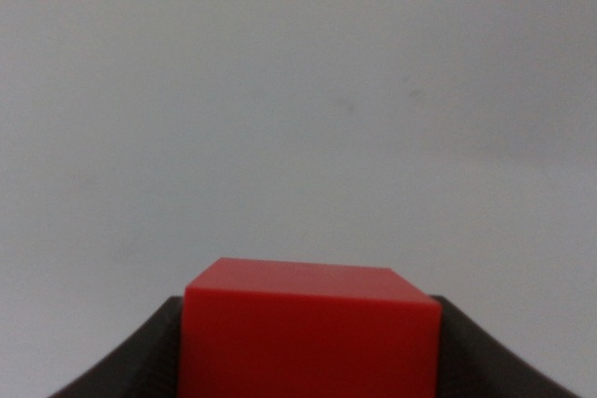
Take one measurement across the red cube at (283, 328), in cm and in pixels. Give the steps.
Real span ≈ 5.3 cm
Edges: (181, 328), (439, 328)
Span in the image = 439 - 181 = 258 px
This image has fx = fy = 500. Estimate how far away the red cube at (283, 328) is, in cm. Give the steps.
Distance = focal length * real span / span in the image = 500 * 5.3 / 258 = 10.3 cm
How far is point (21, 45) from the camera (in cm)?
25.0
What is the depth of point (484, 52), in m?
0.225
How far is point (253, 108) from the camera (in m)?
0.237
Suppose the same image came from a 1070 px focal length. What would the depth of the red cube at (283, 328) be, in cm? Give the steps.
Distance = focal length * real span / span in the image = 1070 * 5.3 / 258 = 22.0 cm
